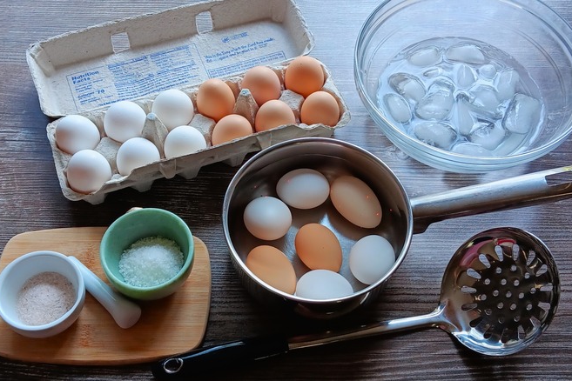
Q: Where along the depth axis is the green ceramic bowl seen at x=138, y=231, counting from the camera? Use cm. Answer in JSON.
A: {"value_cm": 78.0}
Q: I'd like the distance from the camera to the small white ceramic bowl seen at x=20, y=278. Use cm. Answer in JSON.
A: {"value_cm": 74.6}
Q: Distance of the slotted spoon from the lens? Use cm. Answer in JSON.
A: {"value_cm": 76.2}
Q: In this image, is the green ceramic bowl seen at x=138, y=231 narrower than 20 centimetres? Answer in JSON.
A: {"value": true}
